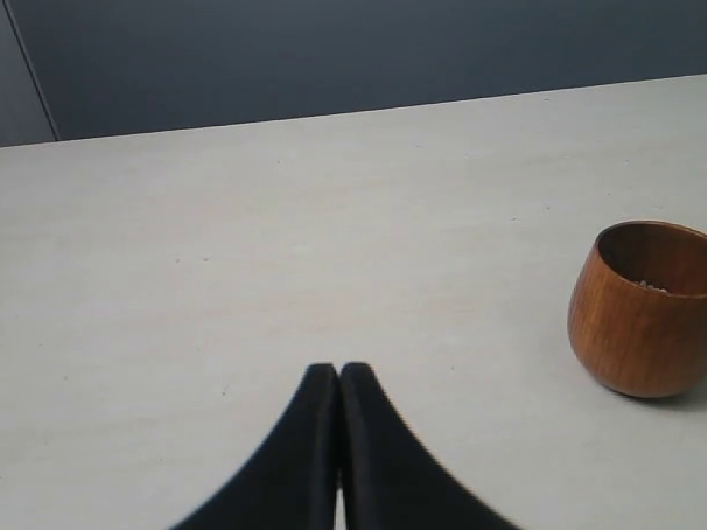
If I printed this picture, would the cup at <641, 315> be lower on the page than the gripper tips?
no
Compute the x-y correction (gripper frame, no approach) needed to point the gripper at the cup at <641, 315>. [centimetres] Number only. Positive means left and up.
[-14.5, -5.2]
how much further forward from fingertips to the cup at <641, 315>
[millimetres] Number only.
146
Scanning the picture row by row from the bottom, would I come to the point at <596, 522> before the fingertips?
yes
